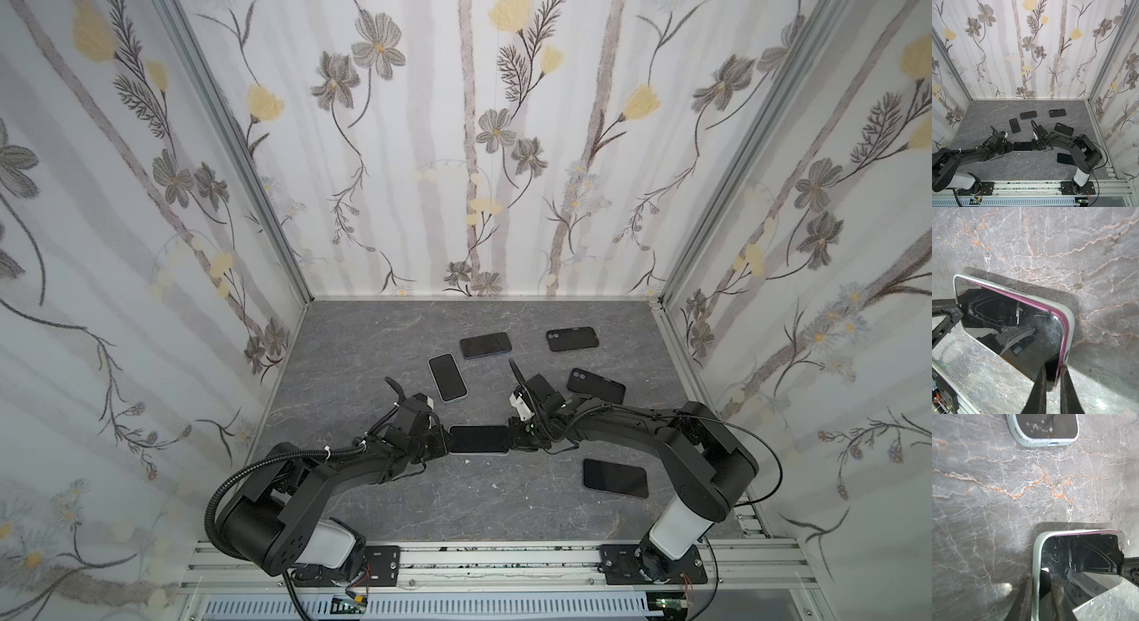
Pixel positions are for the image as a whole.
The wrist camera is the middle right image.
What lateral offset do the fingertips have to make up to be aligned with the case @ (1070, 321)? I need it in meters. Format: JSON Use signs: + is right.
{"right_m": 0.014}
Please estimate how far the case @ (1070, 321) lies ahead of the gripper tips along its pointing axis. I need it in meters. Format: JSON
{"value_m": 0.010}
